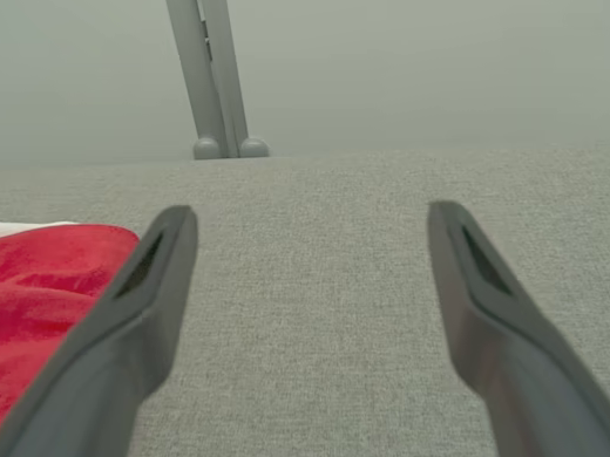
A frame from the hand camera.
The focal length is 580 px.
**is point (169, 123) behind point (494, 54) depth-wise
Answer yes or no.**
yes

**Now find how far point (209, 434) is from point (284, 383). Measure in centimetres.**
approximately 4 cm

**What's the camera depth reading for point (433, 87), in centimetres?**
approximately 74 cm

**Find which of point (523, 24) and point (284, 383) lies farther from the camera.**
point (523, 24)

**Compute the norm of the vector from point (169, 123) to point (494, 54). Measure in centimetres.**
approximately 45 cm

